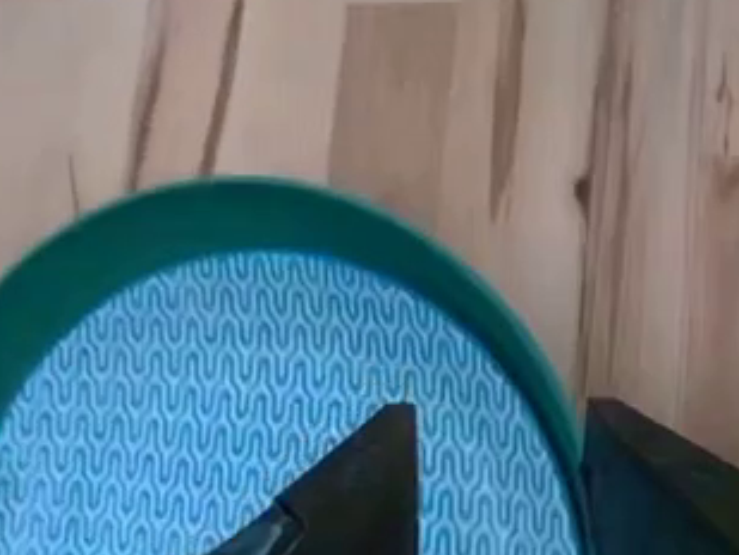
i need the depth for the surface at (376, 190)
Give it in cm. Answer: Approx. 28.7 centimeters
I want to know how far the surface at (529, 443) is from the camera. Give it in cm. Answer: Approx. 22.5 centimeters
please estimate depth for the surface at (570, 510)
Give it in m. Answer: Approx. 0.216 meters
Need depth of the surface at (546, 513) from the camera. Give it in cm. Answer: Approx. 22.0 centimeters
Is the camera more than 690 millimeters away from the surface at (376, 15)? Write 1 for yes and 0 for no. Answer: 0
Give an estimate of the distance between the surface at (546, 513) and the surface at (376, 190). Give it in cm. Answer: Approx. 13.1 centimeters
